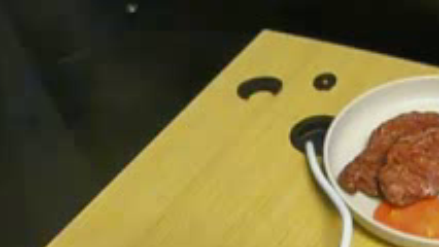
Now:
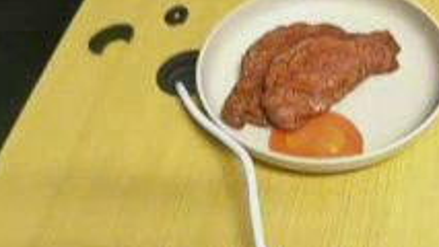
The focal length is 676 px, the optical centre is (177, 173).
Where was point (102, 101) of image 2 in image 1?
[234, 141]
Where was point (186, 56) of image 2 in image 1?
[322, 119]
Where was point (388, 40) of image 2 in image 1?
out of view
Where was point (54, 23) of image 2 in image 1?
[212, 63]
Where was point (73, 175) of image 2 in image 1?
[187, 200]
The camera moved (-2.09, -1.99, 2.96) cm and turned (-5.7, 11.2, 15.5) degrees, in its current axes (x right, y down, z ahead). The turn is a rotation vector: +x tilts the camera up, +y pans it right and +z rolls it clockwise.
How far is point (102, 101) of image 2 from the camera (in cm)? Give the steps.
In image 1: (234, 141)
Lens distortion: too large to triangulate
Depth by eye ≈ 58.7 cm
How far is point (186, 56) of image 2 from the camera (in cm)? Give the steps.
In image 1: (322, 119)
Lens distortion: too large to triangulate
Depth by eye ≈ 59.5 cm
